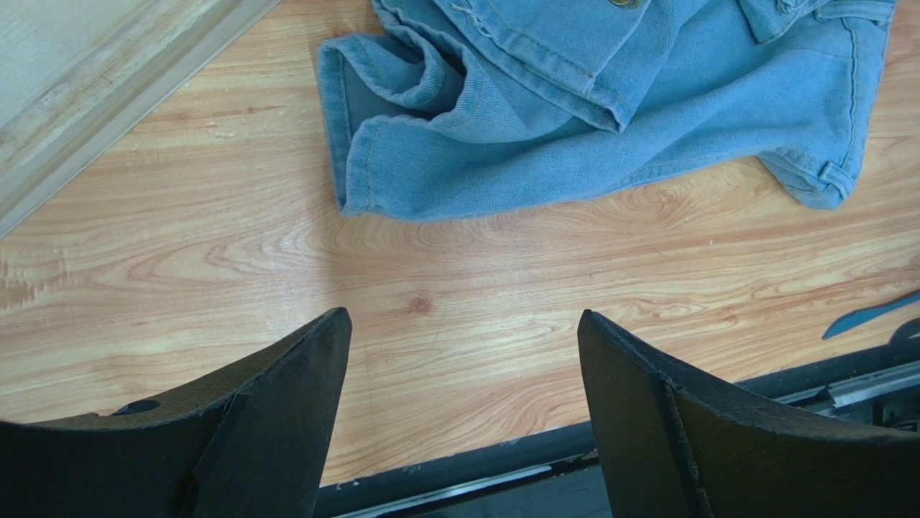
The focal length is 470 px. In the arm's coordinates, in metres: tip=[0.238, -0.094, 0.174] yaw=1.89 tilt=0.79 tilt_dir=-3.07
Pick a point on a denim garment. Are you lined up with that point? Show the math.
Denim garment: at (627, 123)
Spot straight below the gripper: (406, 262)
Offset right in the picture ≈ 0.134 m
Offset up in the picture ≈ 0.090 m
Picture right, in the arm's axes = (cos(yaw), sin(yaw)) = (cos(1.89), sin(1.89)) = (-0.314, 0.949)
Picture up, in the arm's axes = (-sin(yaw), cos(yaw)) = (-0.949, -0.314)
Move = offset right × picture right + offset up × picture up = 0.134 × (-0.314, 0.949) + 0.090 × (-0.949, -0.314) = (-0.127, 0.099) m
Goal = tip + move = (0.238, -0.094) + (-0.127, 0.099) = (0.111, 0.005) m
Distance to move = √((-0.127)² + 0.099²) = 0.161 m
Lined up (within 0.02 m)? 0.161 ≥ 0.02, so no
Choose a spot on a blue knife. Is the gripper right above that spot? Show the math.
Blue knife: at (854, 319)
Spot straight below the gripper: (406, 262)
Offset right in the picture ≈ 0.405 m
Offset up in the picture ≈ -0.060 m
Picture right, in the arm's axes = (cos(yaw), sin(yaw)) = (cos(1.89), sin(1.89)) = (-0.314, 0.949)
Picture up, in the arm's axes = (-sin(yaw), cos(yaw)) = (-0.949, -0.314)
Move = offset right × picture right + offset up × picture up = 0.405 × (-0.314, 0.949) + (-0.060) × (-0.949, -0.314) = (-0.070, 0.403) m
Goal = tip + move = (0.238, -0.094) + (-0.070, 0.403) = (0.168, 0.309) m
Distance to move = √((-0.070)² + 0.403²) = 0.409 m
Lined up (within 0.02 m)? 0.409 ≥ 0.02, so no
